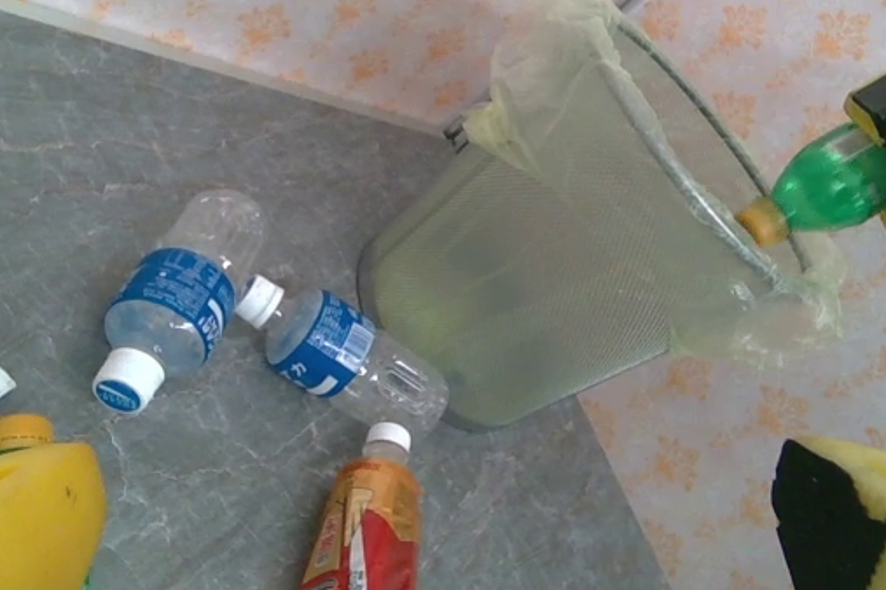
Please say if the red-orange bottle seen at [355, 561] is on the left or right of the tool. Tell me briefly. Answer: I'm going with left.
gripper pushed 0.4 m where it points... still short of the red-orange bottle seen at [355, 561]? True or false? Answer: false
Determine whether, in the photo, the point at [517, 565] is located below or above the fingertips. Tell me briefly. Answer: The point at [517, 565] appears below the fingertips in the photo.
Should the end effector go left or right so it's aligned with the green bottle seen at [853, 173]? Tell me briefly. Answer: Right, judging by the image.
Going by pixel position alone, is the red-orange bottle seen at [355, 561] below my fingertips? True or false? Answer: True.
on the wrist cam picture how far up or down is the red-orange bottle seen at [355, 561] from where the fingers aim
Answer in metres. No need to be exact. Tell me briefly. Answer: A correction of 0.25 m down.
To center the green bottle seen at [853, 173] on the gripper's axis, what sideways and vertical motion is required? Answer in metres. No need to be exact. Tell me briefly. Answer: You'd move 0.25 m right and 0.08 m down.
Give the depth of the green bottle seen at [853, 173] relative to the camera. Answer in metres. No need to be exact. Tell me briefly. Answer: It's 0.41 m away.
